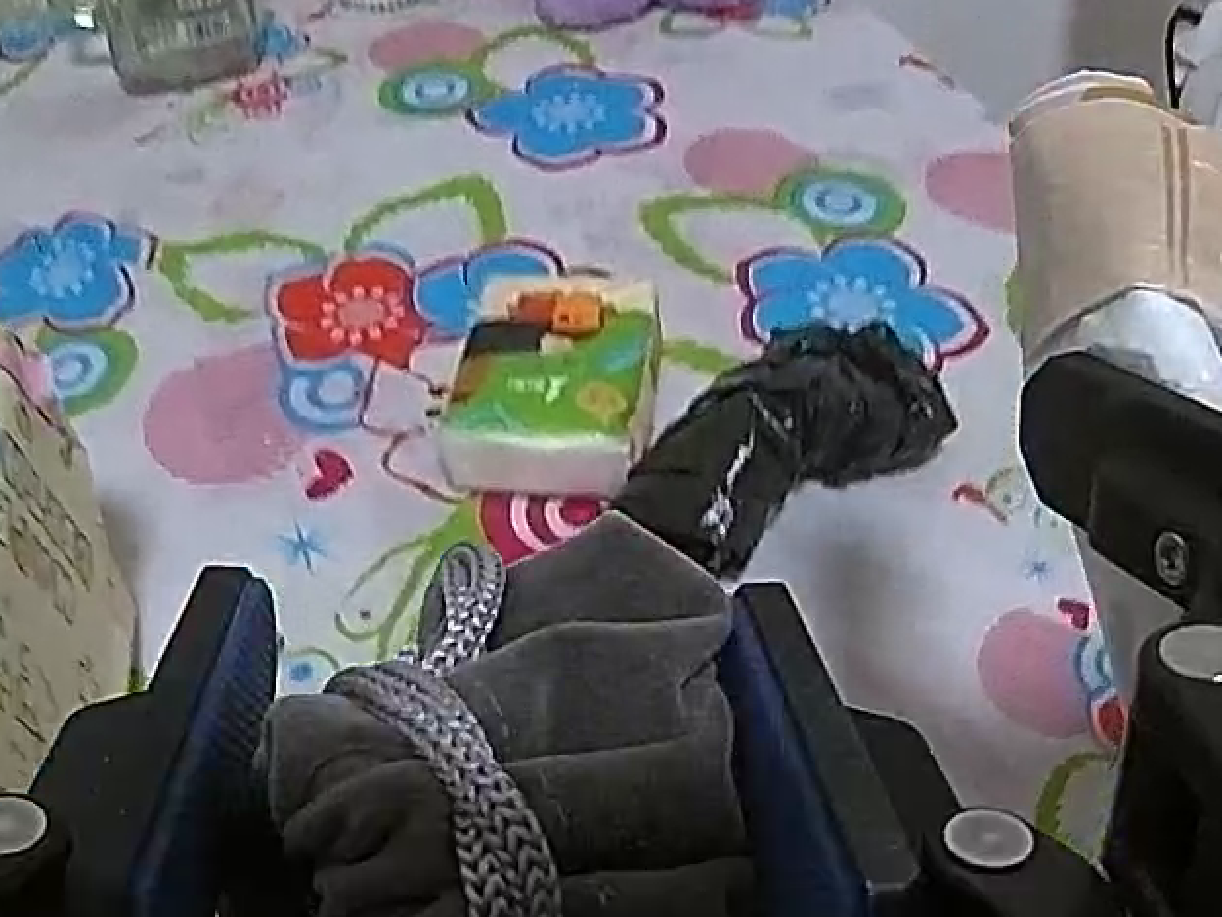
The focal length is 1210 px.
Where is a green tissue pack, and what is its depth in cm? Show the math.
Position in the image: (550, 403)
Endpoints: (451, 381), (654, 397)
Span in the image = sqrt((654 - 451)^2 + (397 - 381)^2) = 204 px
Physical span ≈ 5.5 cm
Depth = focal length * physical span / span in the image = 1210 * 5.5 / 204 = 32.6 cm
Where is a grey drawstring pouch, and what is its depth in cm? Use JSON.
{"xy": [528, 785], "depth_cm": 9.2}
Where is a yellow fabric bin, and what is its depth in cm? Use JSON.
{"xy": [0, 507], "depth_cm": 20.5}
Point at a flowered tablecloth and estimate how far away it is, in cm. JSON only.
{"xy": [591, 120], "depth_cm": 49.2}
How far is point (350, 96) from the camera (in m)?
0.531
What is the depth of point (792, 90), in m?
0.503
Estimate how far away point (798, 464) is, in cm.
28.9
